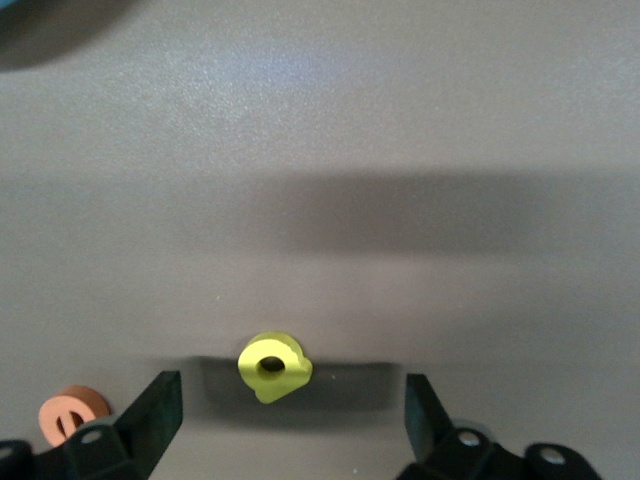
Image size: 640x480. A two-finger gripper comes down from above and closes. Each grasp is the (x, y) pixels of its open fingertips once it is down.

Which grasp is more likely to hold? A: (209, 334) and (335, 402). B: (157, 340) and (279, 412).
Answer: A

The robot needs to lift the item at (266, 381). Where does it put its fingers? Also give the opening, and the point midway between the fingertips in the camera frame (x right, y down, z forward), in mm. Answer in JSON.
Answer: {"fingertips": [[225, 385], [325, 338]], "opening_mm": 47, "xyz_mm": [-19, 48, 154]}

